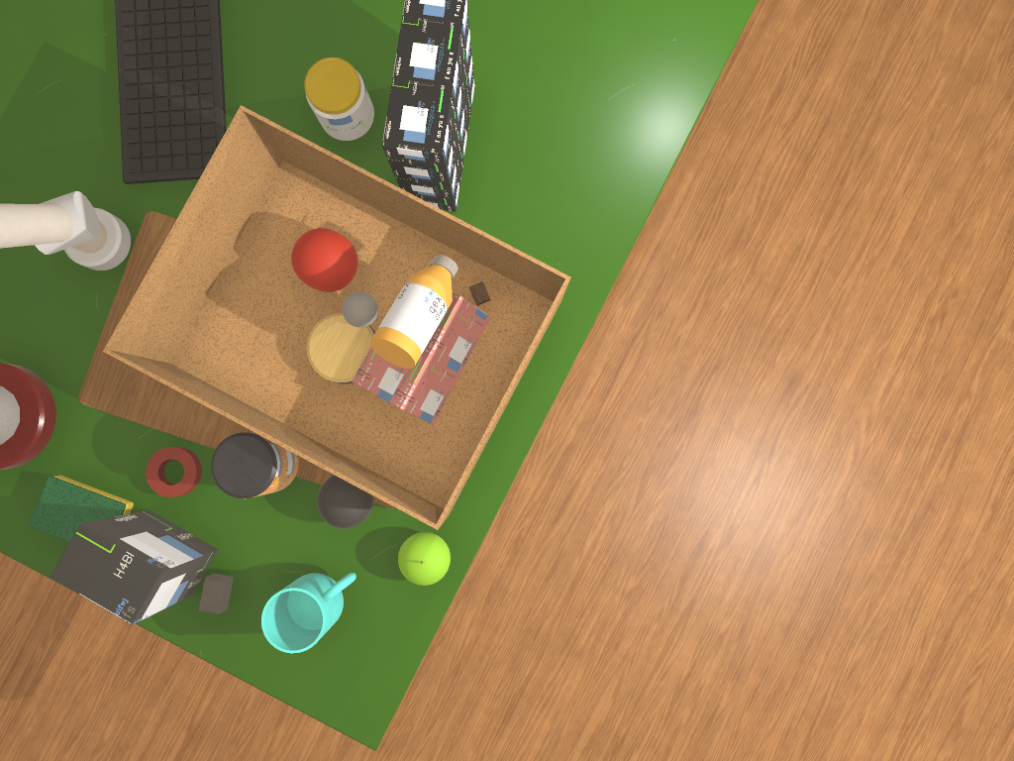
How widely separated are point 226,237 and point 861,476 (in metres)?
1.30

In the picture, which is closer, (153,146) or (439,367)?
(439,367)

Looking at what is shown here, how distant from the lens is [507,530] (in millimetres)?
1719

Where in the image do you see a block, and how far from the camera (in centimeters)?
(216,594), 102.7 centimeters

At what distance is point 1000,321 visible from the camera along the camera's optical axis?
5.731ft

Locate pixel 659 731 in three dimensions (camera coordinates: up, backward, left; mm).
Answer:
(-689, -1694, -300)

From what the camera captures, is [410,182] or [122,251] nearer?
[410,182]

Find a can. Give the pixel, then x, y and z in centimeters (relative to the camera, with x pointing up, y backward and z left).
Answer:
(252, 466), at (-9.5, -96.0, 28.4)

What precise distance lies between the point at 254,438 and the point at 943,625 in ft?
4.69

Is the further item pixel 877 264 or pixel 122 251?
pixel 877 264

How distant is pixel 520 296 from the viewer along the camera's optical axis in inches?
42.54

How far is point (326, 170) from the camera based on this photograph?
3.322 ft

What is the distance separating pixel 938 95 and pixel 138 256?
158.0cm

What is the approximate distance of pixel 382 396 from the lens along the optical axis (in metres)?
0.99

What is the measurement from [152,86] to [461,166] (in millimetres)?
403

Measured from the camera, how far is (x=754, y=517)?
1.72 m

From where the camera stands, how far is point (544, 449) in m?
1.73

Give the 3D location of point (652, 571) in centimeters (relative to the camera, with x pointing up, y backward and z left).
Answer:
(-37.9, -171.4, -28.8)

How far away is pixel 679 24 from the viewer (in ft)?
3.64
